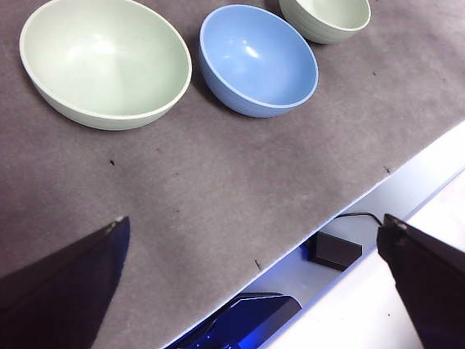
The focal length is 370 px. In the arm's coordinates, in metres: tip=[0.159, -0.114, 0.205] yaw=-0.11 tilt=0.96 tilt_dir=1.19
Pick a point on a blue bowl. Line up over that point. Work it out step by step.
Blue bowl: pixel (258, 59)
Spot straight below the gripper: (161, 323)
Gap right in the picture ≈ 0.076 m
Gap up in the picture ≈ 0.297 m
Picture right, in the arm's axes = (cos(yaw), sin(yaw)) = (cos(-0.11), sin(-0.11)) = (0.994, -0.110)
Picture up, in the arm's axes = (-sin(yaw), cos(yaw)) = (0.110, 0.994)
Move = gap right × picture right + gap up × picture up = 0.076 × (0.994, -0.110) + 0.297 × (0.110, 0.994) = (0.108, 0.287) m
Target = tip + move = (0.159, -0.114) + (0.108, 0.287) = (0.267, 0.173) m
Length of the move = √(0.108² + 0.287²) = 0.307 m
Already lined up (within 0.02 m)? 0.307 ≥ 0.02, so no
